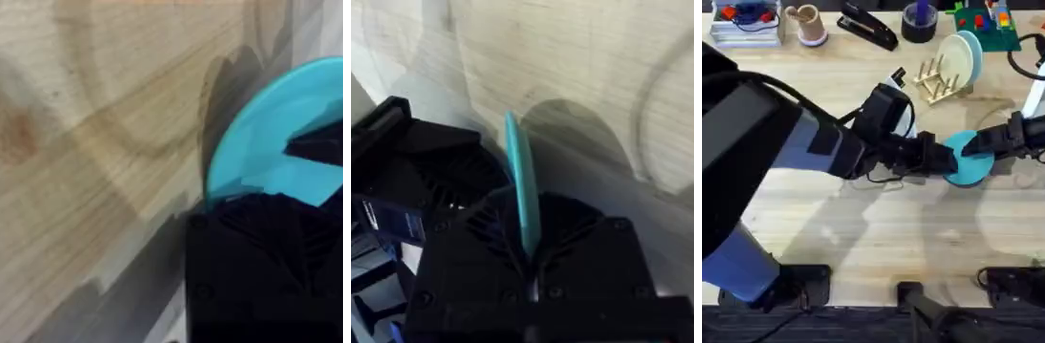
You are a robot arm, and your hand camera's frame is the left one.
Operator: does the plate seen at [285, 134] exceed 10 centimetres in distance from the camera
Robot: Yes.
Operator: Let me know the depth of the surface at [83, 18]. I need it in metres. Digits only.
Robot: 0.092
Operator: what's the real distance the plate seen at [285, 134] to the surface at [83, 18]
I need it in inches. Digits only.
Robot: 4.9
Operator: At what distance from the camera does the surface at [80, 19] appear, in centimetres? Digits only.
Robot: 9.1
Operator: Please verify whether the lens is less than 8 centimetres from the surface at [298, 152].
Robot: No.
